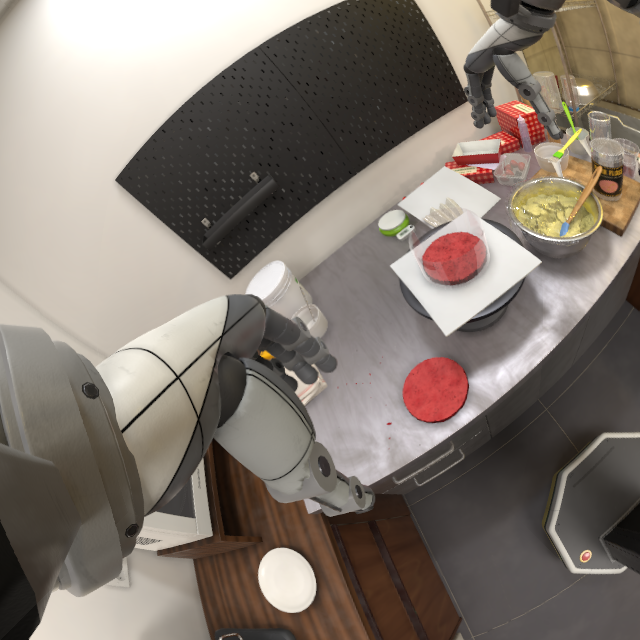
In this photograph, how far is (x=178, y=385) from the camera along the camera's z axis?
0.062 m

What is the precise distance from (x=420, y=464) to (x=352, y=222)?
2.932ft

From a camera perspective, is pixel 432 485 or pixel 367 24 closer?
pixel 367 24

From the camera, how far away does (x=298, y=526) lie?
24.57 inches

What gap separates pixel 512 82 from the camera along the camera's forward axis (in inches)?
6.94

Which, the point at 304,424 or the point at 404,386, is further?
the point at 404,386

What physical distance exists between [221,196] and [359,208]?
501 millimetres

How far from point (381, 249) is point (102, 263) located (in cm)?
100.3

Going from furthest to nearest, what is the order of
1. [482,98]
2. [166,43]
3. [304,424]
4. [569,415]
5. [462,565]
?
1. [569,415]
2. [462,565]
3. [166,43]
4. [482,98]
5. [304,424]

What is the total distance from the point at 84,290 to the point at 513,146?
5.708 ft

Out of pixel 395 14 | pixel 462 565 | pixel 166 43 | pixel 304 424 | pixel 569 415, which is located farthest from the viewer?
pixel 569 415

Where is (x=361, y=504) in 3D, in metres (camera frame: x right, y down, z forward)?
(0.020, 0.090, 0.117)

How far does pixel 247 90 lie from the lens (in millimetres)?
633

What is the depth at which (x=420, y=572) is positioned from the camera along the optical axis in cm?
74.4

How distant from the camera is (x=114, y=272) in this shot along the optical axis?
0.845 meters

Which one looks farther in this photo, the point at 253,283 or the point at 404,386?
the point at 253,283

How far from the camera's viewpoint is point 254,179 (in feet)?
2.687

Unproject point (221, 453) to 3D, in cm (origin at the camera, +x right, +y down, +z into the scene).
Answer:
(-36.9, 50.0, 94.3)

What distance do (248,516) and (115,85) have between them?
1390mm

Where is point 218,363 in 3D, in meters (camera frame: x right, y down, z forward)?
(-0.031, 0.013, 0.081)

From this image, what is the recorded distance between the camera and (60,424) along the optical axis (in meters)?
0.030

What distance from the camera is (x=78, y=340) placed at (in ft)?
3.049

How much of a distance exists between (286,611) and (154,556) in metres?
0.507
